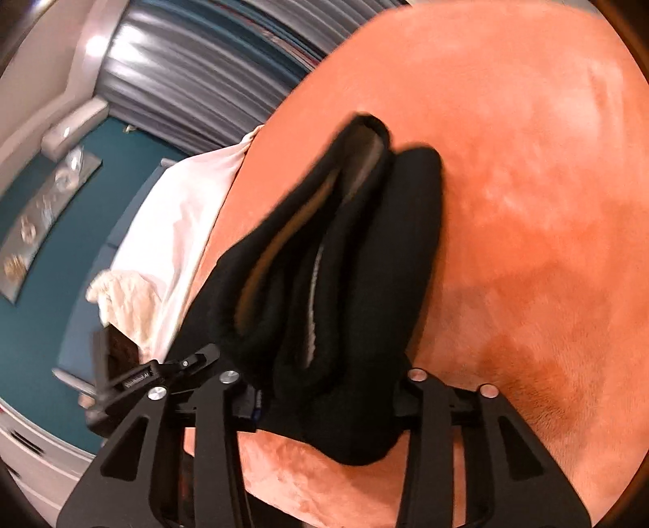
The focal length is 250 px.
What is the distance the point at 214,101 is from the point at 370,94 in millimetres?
2032

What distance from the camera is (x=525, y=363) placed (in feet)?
0.247

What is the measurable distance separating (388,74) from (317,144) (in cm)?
18.2

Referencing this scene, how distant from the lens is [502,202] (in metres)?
0.113

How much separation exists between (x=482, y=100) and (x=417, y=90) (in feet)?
0.360

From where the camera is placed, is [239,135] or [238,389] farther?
[239,135]

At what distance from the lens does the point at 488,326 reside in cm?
9.7

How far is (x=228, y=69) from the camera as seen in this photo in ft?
4.772

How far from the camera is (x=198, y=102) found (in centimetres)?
165.8

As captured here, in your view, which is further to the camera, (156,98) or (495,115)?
(156,98)

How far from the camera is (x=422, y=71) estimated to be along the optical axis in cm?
24.2

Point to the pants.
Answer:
[345, 260]

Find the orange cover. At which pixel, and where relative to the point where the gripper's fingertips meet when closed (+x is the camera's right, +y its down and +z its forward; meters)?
[527, 203], offset (0.109, -0.069, -0.030)

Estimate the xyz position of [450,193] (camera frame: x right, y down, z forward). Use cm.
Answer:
(8.4, -4.7, 14.7)

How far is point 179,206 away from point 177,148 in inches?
67.15

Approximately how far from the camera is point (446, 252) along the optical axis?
13.3 cm

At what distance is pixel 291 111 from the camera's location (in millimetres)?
870

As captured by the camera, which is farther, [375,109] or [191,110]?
[191,110]

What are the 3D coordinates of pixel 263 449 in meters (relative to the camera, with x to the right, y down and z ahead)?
(-0.053, 0.162, 0.170)
